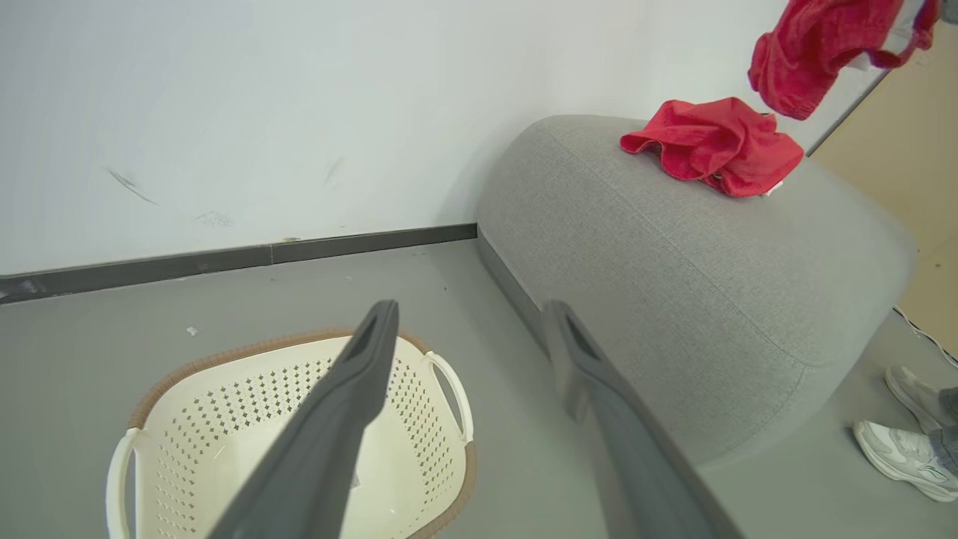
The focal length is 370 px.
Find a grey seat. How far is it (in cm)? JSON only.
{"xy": [674, 261], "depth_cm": 42.8}
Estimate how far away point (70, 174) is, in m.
0.40
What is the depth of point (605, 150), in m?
0.53
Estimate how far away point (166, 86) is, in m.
0.39
